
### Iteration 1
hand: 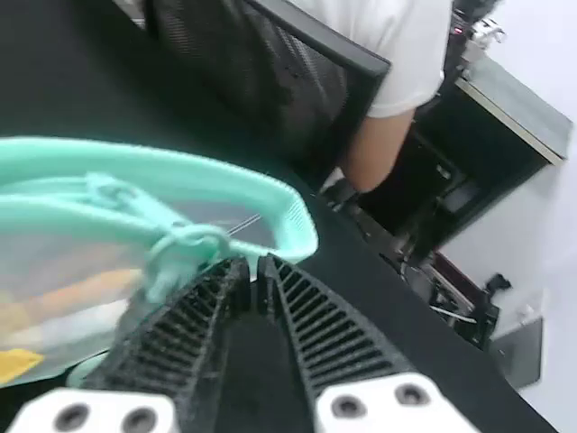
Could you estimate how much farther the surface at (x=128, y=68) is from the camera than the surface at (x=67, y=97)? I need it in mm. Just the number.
82

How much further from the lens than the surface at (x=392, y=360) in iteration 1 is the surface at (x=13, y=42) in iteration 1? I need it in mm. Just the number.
356


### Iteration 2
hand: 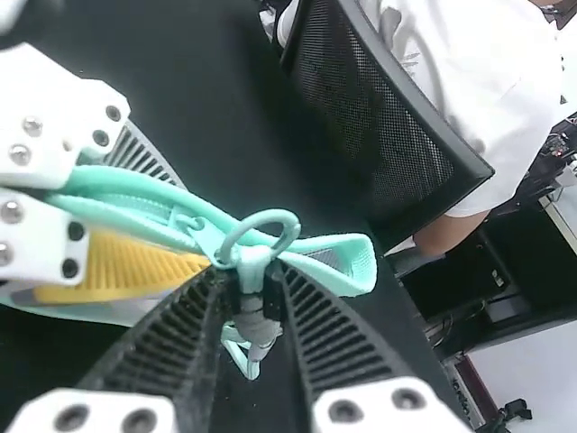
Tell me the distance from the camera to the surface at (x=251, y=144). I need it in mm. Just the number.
505

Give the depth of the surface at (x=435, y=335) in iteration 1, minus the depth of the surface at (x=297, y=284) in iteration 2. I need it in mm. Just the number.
338


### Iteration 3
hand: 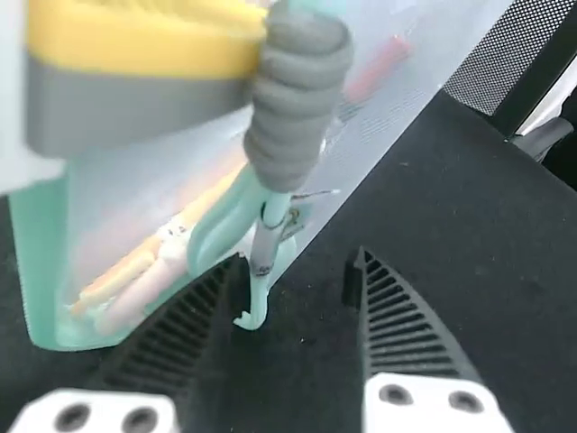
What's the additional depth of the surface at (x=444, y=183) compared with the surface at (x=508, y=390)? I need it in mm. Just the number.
106

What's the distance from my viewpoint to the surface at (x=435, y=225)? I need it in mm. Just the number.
316

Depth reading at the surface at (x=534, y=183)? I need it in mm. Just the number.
379


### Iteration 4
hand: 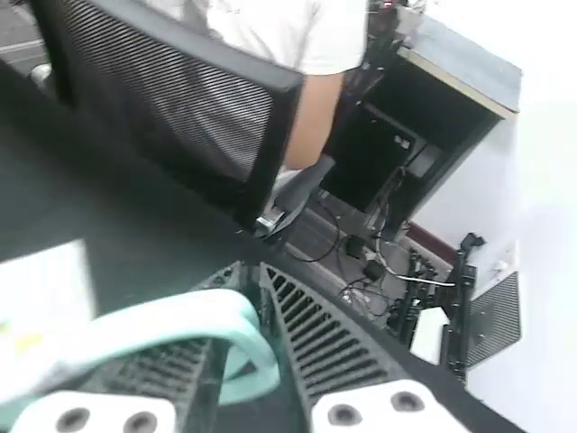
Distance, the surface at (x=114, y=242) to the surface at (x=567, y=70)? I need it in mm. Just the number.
1454

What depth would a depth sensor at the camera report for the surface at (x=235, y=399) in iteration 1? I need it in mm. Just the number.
308

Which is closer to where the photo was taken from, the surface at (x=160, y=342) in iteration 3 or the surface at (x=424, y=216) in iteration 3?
surface at (x=160, y=342) in iteration 3

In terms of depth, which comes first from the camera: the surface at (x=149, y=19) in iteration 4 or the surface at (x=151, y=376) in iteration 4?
surface at (x=151, y=376) in iteration 4

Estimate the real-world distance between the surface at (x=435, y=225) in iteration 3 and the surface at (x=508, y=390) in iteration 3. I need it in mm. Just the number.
121

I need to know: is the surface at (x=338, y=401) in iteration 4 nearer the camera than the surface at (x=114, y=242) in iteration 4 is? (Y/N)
Y

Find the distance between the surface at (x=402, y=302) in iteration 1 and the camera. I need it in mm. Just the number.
460

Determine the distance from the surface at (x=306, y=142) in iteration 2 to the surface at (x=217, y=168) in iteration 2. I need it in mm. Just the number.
181

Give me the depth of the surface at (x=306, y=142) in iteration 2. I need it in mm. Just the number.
585

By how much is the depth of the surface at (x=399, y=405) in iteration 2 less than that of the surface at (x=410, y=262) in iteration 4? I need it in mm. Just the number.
1588

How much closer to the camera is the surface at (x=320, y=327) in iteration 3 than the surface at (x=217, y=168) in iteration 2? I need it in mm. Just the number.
203

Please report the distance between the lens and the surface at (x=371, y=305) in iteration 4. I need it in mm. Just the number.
1445

